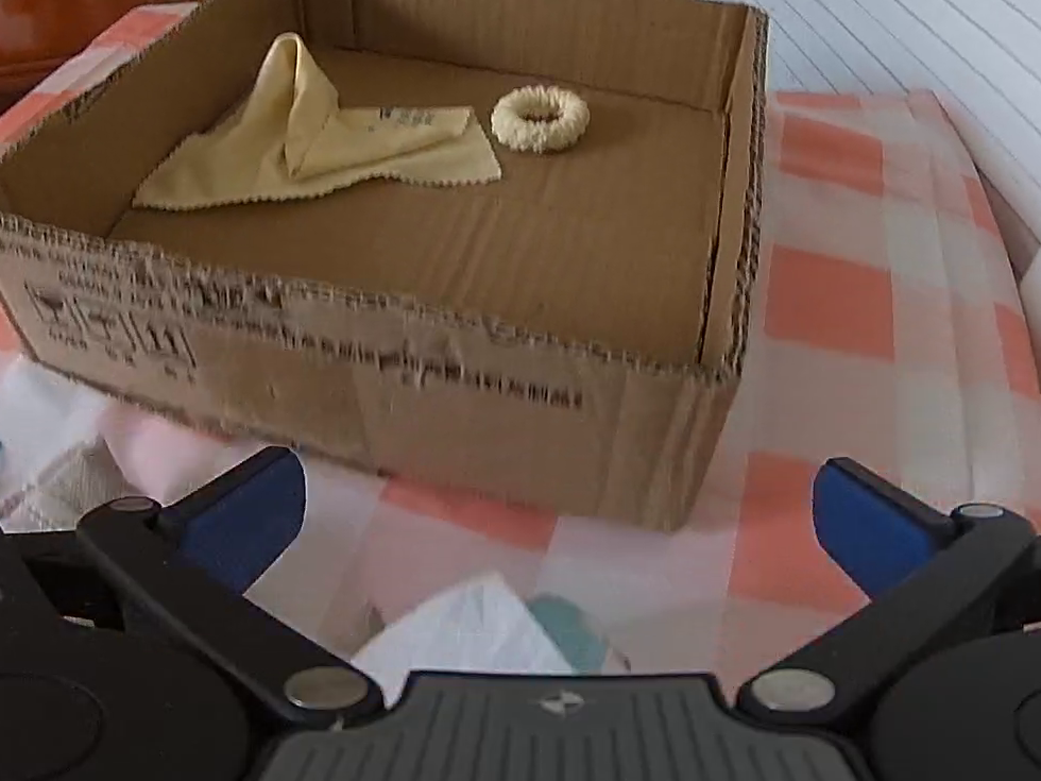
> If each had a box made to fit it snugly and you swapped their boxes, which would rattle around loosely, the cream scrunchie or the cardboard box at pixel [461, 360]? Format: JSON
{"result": "the cream scrunchie"}
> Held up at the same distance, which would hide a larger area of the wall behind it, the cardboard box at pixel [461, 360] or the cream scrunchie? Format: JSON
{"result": "the cardboard box"}
